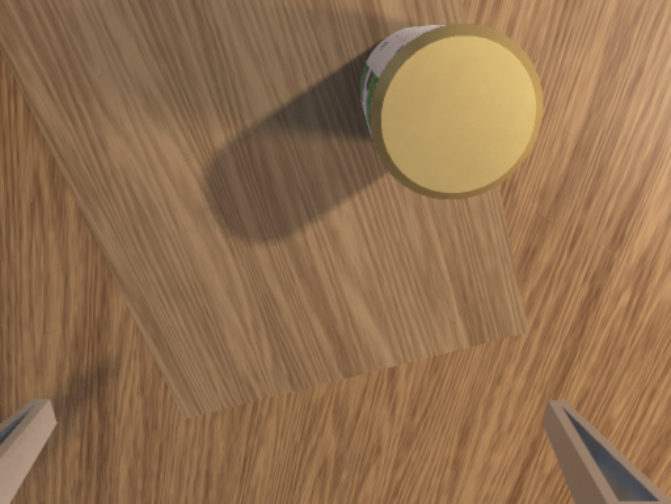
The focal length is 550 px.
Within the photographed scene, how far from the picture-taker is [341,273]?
1.197 feet

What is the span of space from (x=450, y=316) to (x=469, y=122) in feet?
0.64

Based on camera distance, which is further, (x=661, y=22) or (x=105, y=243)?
(x=105, y=243)

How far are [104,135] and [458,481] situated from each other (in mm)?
356

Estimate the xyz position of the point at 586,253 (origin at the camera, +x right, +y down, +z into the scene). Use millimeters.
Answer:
(163, 1, 359)

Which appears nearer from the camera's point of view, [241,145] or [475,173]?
[475,173]

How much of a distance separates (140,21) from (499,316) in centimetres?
28.9

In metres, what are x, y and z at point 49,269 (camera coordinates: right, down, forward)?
(-0.190, 0.012, 0.366)

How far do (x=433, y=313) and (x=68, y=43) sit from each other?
0.28 meters

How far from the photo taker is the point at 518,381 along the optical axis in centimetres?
39.6

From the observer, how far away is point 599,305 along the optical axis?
0.37m

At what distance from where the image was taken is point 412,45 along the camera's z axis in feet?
0.66

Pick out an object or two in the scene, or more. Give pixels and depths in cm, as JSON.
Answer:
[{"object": "can", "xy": [451, 108], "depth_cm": 20.6}]

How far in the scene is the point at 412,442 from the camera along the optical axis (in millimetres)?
417

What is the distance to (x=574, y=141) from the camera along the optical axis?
1.089 feet

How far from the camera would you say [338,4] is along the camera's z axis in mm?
305

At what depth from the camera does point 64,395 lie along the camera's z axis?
404 millimetres

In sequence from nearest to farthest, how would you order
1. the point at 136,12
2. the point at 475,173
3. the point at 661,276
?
the point at 475,173 → the point at 136,12 → the point at 661,276
